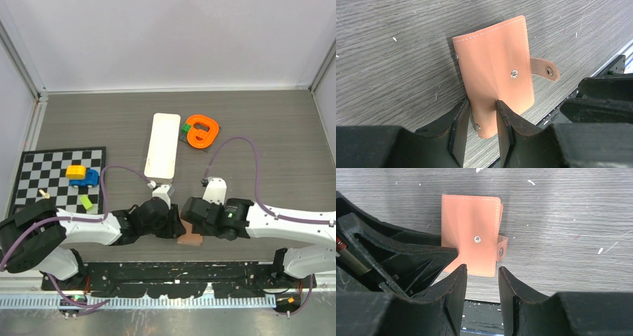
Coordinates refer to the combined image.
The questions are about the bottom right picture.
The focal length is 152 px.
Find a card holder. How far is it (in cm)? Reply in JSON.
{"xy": [470, 227], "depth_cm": 18.9}
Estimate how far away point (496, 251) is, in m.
0.195
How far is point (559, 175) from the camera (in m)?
0.174
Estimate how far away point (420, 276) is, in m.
0.168
